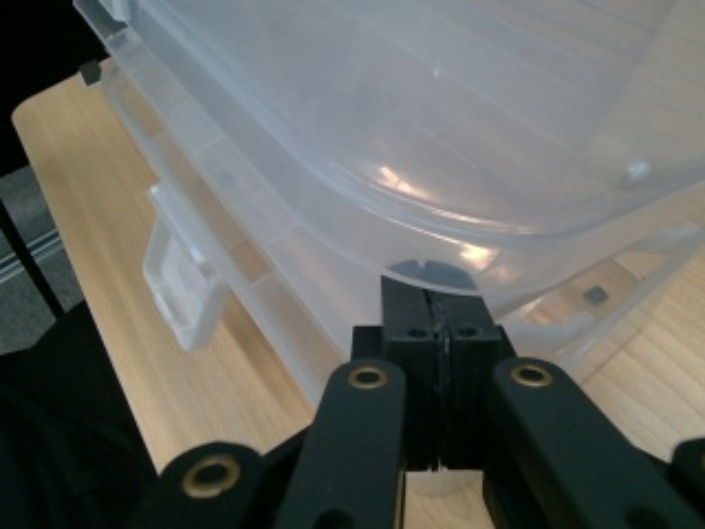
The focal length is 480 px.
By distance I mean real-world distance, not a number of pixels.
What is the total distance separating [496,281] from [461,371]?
0.037 m

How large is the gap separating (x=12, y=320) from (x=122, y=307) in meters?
1.123

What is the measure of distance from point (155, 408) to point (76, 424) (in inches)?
4.10

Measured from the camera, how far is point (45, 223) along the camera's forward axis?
1361 millimetres

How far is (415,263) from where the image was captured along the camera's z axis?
12.0 cm

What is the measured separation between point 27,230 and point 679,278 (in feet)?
5.056

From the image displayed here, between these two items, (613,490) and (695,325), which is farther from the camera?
(695,325)

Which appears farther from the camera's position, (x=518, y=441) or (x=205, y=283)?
(x=205, y=283)

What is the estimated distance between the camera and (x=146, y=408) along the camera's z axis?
0.287 metres

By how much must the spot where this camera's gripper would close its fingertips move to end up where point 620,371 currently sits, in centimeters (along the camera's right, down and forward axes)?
(12.1, 4.8, 12.4)

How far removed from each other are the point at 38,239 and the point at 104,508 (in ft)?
4.172

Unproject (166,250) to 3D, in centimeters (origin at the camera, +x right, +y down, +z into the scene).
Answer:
(-10.0, -0.8, 26.5)

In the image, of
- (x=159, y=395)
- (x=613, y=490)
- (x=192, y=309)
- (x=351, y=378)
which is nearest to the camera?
(x=613, y=490)

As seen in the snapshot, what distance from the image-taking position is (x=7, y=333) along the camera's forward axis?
47.37 inches

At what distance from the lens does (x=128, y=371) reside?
30.4cm

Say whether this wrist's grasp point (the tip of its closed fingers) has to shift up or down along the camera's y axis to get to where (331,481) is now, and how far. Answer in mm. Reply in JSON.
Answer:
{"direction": "down", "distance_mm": 17}

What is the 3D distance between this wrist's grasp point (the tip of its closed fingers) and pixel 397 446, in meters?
0.058

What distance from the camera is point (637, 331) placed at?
0.245 meters

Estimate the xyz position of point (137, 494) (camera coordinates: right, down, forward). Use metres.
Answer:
(-0.137, 0.148, 0.315)

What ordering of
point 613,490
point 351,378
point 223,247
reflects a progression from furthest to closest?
1. point 223,247
2. point 351,378
3. point 613,490

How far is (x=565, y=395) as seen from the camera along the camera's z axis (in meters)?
0.064

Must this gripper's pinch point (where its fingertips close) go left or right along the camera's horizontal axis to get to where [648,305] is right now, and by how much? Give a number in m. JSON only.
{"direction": "right", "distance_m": 0.145}

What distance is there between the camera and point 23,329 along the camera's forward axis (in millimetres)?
1199

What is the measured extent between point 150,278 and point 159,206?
0.051m

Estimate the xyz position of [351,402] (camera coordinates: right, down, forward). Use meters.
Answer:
(0.000, 0.019, 0.065)

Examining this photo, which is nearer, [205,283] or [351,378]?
[351,378]

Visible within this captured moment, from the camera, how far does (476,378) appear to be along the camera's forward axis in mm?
78
